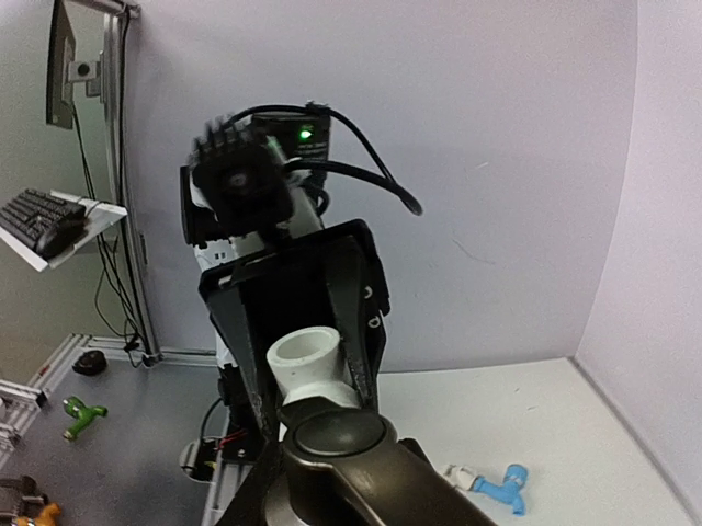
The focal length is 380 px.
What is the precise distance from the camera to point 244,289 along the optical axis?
18.8 centimetres

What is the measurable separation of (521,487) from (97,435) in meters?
0.746

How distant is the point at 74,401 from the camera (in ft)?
1.866

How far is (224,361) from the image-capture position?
54.5 cm

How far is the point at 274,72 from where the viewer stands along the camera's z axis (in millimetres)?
585

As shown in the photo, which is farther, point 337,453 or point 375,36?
point 375,36

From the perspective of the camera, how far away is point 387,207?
69.2cm

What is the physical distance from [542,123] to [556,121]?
37 millimetres

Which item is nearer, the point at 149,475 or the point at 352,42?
the point at 149,475

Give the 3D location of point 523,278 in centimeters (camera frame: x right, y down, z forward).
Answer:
(39.9, 3.2, 77.0)

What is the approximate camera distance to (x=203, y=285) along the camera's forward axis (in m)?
0.194

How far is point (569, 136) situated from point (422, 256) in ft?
1.330

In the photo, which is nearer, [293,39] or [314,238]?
[314,238]

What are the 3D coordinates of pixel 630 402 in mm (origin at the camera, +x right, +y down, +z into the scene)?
(646, 312, 641)

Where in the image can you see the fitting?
(310, 367)

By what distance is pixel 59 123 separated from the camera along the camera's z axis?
1.586ft

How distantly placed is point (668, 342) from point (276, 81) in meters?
0.900

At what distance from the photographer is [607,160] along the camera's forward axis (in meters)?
0.675
